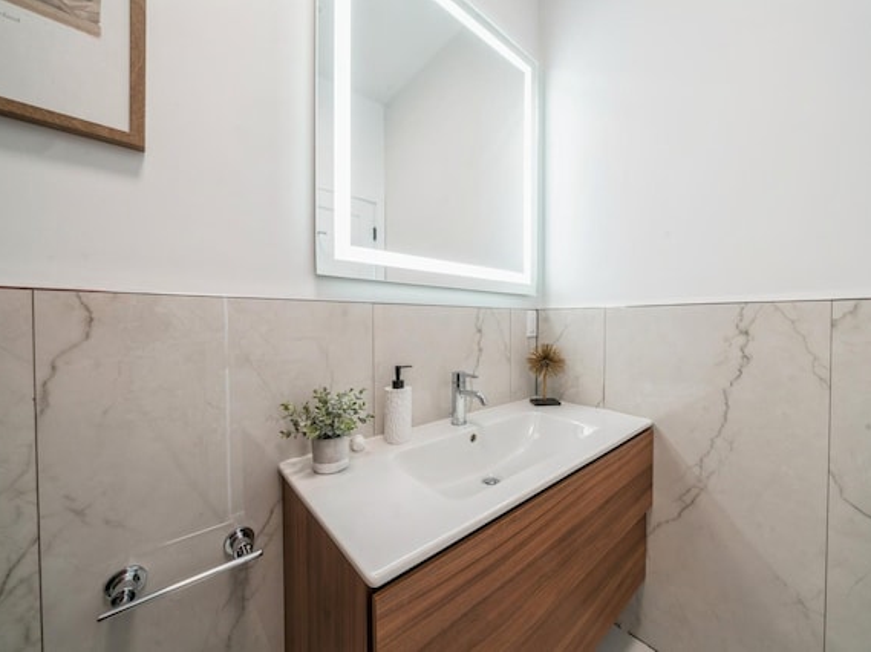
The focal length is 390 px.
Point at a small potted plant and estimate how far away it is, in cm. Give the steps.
Pixel: (328, 426)
Endpoints: (314, 472), (348, 389)
Apparent size = sqrt((348 - 314)**2 + (472 - 389)**2) = 90 px
Actual size ~ 18.5 cm
Depth = focal length * actual size / apparent size = 390 * 18.5 / 90 = 80.2 cm
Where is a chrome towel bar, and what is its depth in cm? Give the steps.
Pixel: (138, 576)
Endpoints: (95, 619), (260, 550)
Apparent size = sqrt((260 - 95)**2 + (619 - 550)**2) = 179 px
Actual size ~ 31.6 cm
Depth = focal length * actual size / apparent size = 390 * 31.6 / 179 = 68.8 cm
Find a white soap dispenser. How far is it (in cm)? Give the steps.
Pixel: (398, 409)
Endpoints: (397, 443), (398, 366)
Apparent size = sqrt((398 - 397)**2 + (443 - 366)**2) = 77 px
Actual size ~ 18.9 cm
Depth = focal length * actual size / apparent size = 390 * 18.9 / 77 = 95.7 cm
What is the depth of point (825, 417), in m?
0.911
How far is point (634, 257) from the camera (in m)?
1.221
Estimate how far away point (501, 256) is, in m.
1.389
